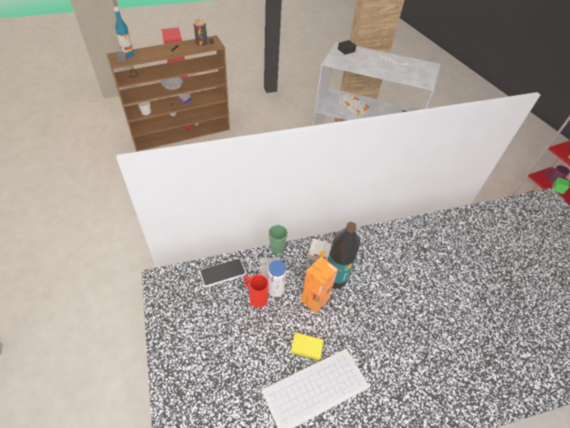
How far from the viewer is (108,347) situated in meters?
1.99

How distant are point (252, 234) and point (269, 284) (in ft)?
2.19

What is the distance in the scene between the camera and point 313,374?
120.8cm

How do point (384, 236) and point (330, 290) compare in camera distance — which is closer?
point (330, 290)

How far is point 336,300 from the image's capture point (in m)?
1.39

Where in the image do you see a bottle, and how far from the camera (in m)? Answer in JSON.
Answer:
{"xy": [343, 253], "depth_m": 1.255}

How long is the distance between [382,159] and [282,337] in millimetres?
967

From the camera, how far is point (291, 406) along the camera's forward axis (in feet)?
3.74

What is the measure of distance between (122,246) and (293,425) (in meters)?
1.71

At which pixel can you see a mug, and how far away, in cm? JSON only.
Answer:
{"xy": [258, 285], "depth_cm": 136.0}

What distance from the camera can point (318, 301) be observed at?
4.229 ft

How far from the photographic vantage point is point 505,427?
6.205 ft

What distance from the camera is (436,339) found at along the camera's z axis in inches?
52.13

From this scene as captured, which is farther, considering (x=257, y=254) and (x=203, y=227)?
(x=203, y=227)

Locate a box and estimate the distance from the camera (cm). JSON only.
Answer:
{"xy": [318, 284], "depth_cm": 122.5}

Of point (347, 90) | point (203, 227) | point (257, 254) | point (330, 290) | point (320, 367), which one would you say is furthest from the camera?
point (347, 90)

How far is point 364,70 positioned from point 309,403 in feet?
5.56

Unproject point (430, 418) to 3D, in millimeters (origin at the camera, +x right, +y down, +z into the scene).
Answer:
(423, 596, 1165)

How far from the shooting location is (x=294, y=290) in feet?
4.61

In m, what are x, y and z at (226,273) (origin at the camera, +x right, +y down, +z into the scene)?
(-0.218, 0.220, 1.422)
